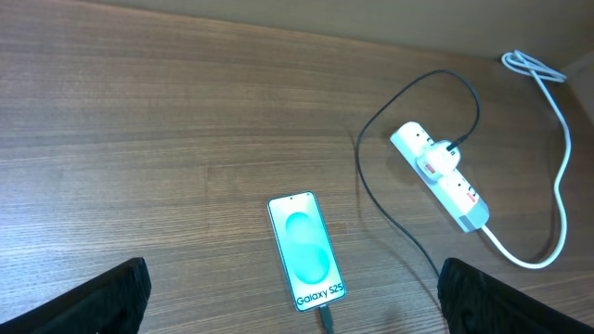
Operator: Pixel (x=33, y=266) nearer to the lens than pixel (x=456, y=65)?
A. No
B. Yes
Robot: B.
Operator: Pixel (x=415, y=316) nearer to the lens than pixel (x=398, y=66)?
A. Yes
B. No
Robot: A.
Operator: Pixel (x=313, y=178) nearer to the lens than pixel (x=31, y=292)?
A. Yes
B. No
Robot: B.
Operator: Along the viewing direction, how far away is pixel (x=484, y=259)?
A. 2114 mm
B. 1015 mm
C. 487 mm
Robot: C.
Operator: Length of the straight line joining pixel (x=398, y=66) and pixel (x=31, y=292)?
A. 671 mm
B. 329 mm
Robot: A.
